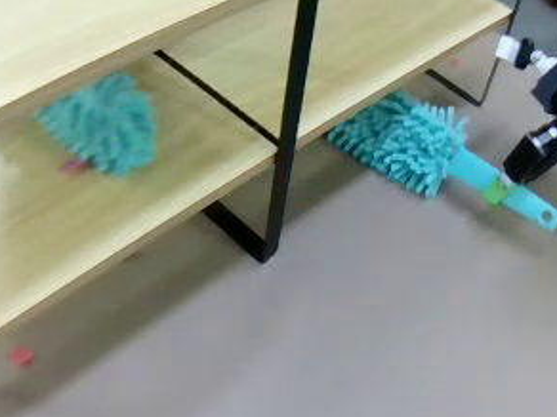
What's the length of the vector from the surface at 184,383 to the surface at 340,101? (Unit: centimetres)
~30.3 centimetres
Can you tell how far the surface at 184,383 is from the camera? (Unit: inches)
~24.3 inches
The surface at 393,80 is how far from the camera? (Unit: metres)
~0.687 metres
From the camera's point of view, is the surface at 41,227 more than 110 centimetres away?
no
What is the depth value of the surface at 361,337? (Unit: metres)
~0.673 metres
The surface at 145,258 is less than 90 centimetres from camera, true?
yes
